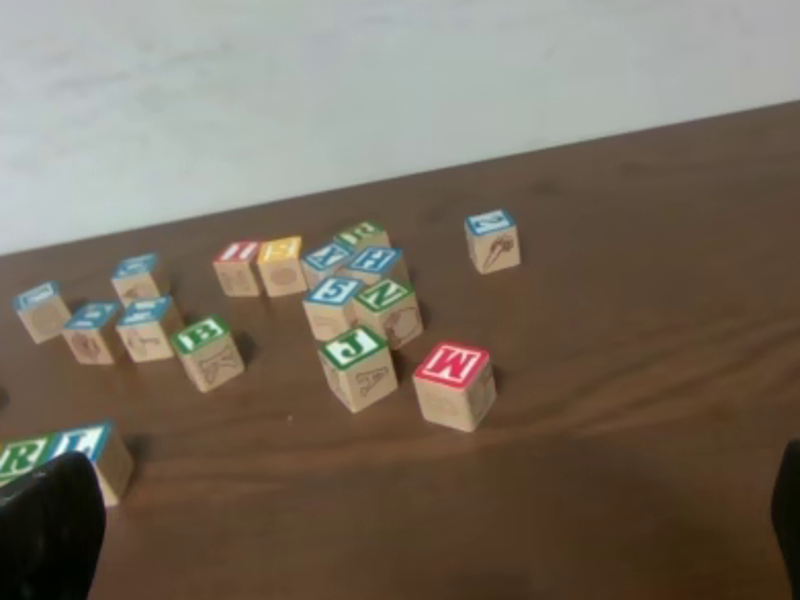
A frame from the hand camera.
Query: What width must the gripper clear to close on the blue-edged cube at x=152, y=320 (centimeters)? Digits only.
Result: 3.7
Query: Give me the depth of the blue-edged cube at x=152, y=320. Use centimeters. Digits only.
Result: 42.5
